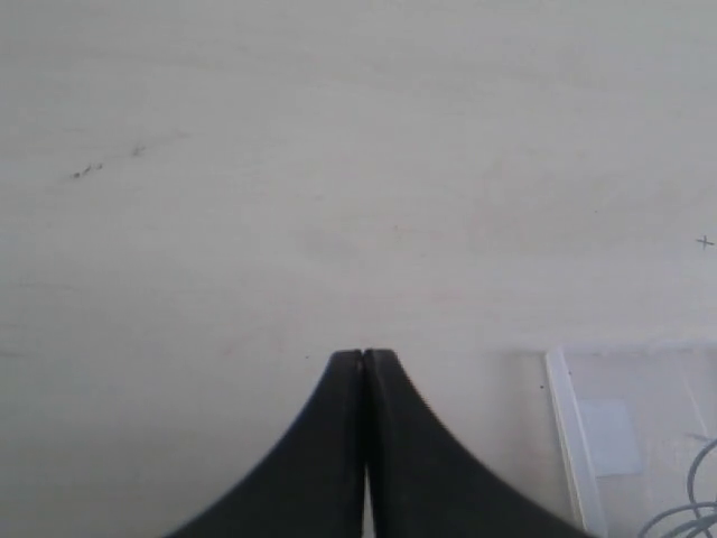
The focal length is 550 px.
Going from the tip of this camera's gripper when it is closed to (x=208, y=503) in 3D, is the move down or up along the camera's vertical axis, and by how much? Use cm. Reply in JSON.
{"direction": "down", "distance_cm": 6.6}

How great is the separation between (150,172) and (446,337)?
16.1 centimetres

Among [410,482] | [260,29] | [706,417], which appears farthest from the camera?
[260,29]

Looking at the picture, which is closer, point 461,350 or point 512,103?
point 461,350

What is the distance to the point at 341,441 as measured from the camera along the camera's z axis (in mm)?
80

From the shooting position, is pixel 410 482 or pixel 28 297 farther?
pixel 28 297

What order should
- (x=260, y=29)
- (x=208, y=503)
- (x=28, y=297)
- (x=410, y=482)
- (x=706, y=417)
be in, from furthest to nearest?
(x=260, y=29), (x=706, y=417), (x=28, y=297), (x=208, y=503), (x=410, y=482)

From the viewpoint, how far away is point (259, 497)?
0.218 ft

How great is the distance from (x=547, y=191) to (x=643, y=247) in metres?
0.06

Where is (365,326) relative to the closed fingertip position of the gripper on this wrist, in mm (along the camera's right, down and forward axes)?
(3, 6, 131)

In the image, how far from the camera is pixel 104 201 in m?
0.26

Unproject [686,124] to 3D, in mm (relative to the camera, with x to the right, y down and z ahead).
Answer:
(203, -73, 343)

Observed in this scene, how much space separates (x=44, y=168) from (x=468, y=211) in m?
0.21

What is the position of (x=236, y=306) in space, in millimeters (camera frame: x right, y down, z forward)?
(-53, 28, 245)

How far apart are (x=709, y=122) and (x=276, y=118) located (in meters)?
0.27

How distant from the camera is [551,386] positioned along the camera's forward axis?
0.832 feet

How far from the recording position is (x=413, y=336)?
25.3cm

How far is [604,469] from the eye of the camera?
0.24 metres

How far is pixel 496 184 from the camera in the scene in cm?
29.9

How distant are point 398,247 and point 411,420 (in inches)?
7.41

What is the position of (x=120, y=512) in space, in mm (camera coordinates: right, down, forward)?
(-87, 99, 204)

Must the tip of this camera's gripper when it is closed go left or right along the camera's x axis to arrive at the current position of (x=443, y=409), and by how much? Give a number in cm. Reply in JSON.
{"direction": "right", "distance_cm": 3.6}

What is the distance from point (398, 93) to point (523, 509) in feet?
0.91

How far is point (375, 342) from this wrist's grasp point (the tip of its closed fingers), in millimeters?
130

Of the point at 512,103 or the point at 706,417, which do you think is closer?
the point at 706,417

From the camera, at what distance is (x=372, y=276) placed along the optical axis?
0.26 metres

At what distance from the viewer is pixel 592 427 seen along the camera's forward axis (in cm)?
24.9
